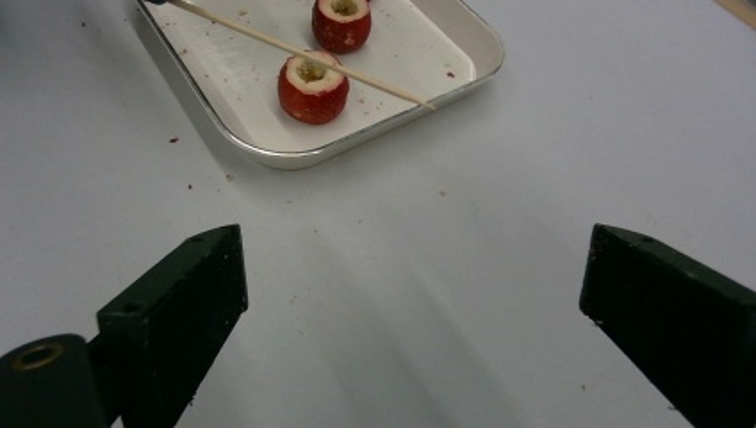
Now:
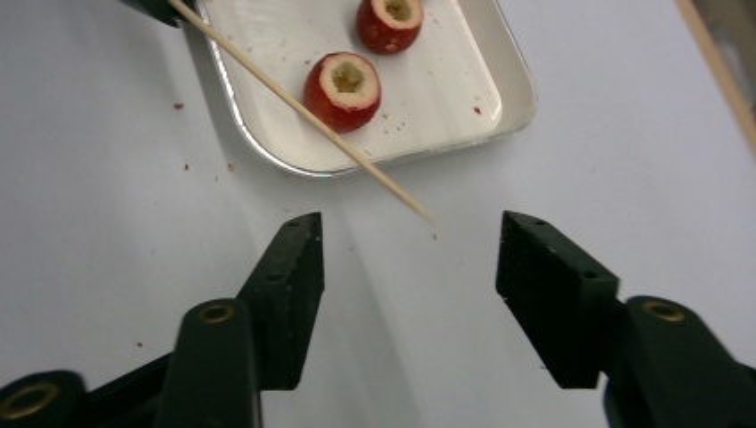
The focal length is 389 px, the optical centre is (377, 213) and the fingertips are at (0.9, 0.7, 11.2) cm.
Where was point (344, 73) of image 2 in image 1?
[310, 70]
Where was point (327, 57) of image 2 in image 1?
[289, 60]
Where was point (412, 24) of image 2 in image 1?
[361, 14]
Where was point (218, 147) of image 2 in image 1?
[214, 163]
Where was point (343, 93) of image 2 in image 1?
[310, 83]
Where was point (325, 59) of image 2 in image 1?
[288, 61]
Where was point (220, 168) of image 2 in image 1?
[220, 180]
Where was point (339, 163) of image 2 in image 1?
[323, 141]
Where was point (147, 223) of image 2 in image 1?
[165, 241]
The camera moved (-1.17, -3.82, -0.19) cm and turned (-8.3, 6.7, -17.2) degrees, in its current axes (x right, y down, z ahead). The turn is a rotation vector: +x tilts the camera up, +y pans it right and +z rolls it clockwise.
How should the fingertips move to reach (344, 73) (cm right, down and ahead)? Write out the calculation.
Match in image 1: (310, 70)
Lens distortion: small
Corrected for the turn = (310, 70) rotated by (8.3, -6.7, 17.2) degrees = (315, -24)
Parallax in y = -24 - 73 = -97 px
Pixels from centre = -24 - 213 = -237 px
Depth = (focal length * move down - pixels from centre * move ahead) / parallax = (389 * (-3.82) - (-237) * (-0.19)) / (-97) = (-1485.98 - 45.03) / (-97) = -1531.01 / (-97) = 15.8 cm
Right of the camera = (x - centre x) * depth / focal length = (344 - 377) * 15.8 / 389 = -1.3 cm
Down from the camera = (y - centre y) * depth / focal length = (73 - 213) * 15.8 / 389 = -5.7 cm
Offset = (right, down, depth) - fingertips = (-1.3, -5.7, 15.8) - (0.9, 0.7, 11.2) = (-2.2, -6.4, 4.6) cm
Is that point where the fingertips would close? no
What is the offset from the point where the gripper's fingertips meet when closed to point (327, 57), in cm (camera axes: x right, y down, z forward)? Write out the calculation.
Match in image 1: (289, 60)
Lens distortion: small
Corrected for the turn = (289, 60) rotated by (8.3, -6.7, 17.2) degrees = (296, -44)
Parallax in y = -44 - 57 = -101 px
Pixels from centre = -44 - 213 = -257 px
Depth = (focal length * move down - pixels from centre * move ahead) / parallax = (389 * (-3.82) - (-257) * (-0.19)) / (-101) = (-1485.98 - 48.83) / (-101) = -1534.81 / (-101) = 15.2 cm
Right of the camera = (x - centre x) * depth / focal length = (327 - 377) * 15.2 / 389 = -2.0 cm
Down from the camera = (y - centre y) * depth / focal length = (57 - 213) * 15.2 / 389 = -6.1 cm
Offset = (right, down, depth) - fingertips = (-2.0, -6.1, 15.2) - (0.9, 0.7, 11.2) = (-2.9, -6.8, 4.0) cm
Is that point where the fingertips would close? no
